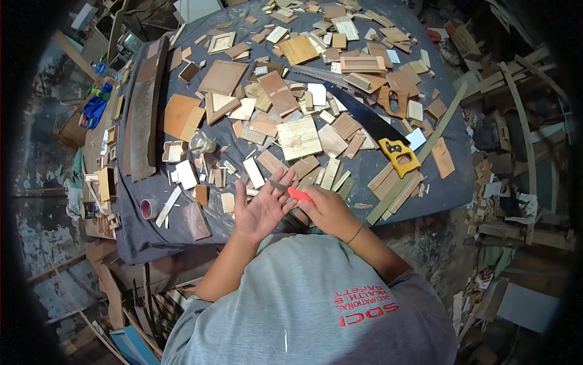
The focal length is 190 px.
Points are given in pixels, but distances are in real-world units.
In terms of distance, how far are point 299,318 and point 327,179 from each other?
1.422 ft

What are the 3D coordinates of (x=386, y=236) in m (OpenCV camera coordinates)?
(0.689, 0.380, 1.294)

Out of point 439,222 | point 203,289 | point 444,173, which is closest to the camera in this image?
point 203,289

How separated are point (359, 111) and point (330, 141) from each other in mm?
151

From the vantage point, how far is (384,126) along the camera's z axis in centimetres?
56.2

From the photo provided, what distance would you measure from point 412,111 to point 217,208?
768mm

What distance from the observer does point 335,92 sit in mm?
573

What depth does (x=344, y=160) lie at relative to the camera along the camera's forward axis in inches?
22.96

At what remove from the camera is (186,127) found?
1.917 feet

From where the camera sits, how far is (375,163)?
578 millimetres

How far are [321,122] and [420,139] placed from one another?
371 mm

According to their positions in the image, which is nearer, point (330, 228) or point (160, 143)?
point (330, 228)

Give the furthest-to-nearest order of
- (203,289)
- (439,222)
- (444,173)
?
1. (439,222)
2. (444,173)
3. (203,289)

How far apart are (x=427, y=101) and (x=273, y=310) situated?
0.825 metres

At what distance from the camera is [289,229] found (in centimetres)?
58.0

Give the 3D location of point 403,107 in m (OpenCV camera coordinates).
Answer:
(0.370, -0.279, 0.533)

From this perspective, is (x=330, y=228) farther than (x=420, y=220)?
No

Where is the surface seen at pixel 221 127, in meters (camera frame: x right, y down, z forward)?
(-0.268, -0.211, 0.602)

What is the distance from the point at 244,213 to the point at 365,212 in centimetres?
39.9

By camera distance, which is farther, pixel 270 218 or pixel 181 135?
pixel 181 135

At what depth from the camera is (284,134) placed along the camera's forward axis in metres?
0.553

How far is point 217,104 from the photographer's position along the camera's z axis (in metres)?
0.587

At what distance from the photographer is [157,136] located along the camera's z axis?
23.96 inches
